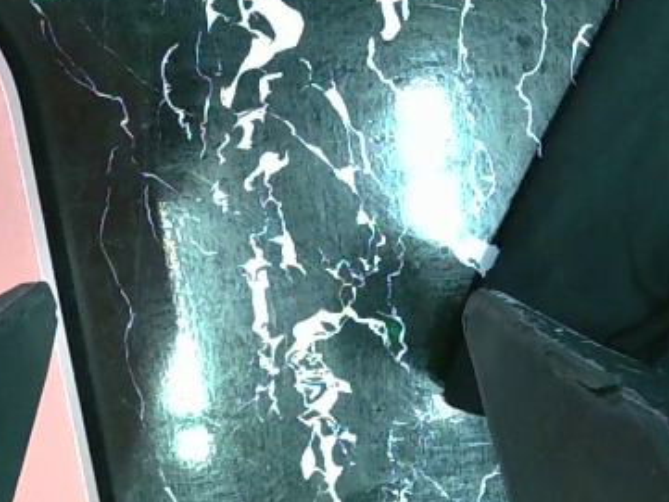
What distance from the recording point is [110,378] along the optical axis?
32.8 centimetres

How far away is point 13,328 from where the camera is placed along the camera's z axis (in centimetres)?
12.3

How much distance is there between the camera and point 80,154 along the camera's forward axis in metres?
0.301

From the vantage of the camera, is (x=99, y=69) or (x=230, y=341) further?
(x=230, y=341)

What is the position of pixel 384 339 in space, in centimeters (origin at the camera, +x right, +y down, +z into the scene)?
(2.2, 4.1, 34.0)

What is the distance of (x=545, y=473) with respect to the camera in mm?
117

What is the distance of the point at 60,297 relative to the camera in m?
0.315

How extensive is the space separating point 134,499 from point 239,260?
12.9 centimetres

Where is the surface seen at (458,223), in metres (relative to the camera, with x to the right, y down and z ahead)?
(0.055, -0.013, 0.331)

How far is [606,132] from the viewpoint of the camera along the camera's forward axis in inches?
12.87

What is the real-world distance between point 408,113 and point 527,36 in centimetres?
6.0

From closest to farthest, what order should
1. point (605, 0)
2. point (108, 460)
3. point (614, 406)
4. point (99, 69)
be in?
1. point (614, 406)
2. point (99, 69)
3. point (605, 0)
4. point (108, 460)

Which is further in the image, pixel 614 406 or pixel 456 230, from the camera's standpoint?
pixel 456 230

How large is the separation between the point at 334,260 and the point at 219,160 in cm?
6.8

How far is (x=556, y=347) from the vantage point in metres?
0.115

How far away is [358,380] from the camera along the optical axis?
0.343 metres

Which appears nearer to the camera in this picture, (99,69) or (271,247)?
(99,69)

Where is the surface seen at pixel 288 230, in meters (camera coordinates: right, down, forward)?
(-0.021, -0.009, 0.321)

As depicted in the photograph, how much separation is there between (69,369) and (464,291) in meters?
0.181

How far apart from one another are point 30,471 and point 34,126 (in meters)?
0.151

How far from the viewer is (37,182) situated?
0.990 ft

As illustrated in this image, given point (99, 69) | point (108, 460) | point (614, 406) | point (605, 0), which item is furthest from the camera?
point (108, 460)

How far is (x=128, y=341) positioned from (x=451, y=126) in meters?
0.173
